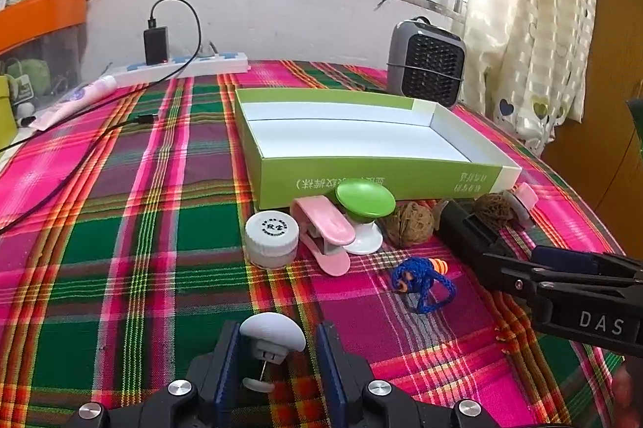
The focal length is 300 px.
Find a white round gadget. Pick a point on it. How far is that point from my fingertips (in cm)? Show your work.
Where the fingertips would meet: pixel (277, 332), depth ≈ 13.1 cm
White round gadget: pixel (271, 231), depth ≈ 14.7 cm
Ahead = object depth − fingertip depth = 14.7 − 13.1 = 1.6 cm
Right of the fingertips ≈ -0.3 cm
Down from the fingertips ≈ -4.6 cm
Total distance = √(ahead² + right² + down²) = √(1.6² + (-0.3)² + (-4.6)²) = 4.9 cm
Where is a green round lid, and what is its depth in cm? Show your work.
Pixel: (364, 198)
Edge pixels: (336, 188), (394, 208)
Apparent size = √((394 − 336)² + (208 − 188)²) = 61 px
Physical size ≈ 3.3 cm
Depth = focal length × physical size ÷ apparent size = 300 × 3.3 ÷ 61 = 16.2 cm
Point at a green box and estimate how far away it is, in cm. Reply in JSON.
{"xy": [306, 140], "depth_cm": 25.2}
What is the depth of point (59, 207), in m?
0.180
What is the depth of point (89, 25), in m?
0.408
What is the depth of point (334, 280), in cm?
15.0
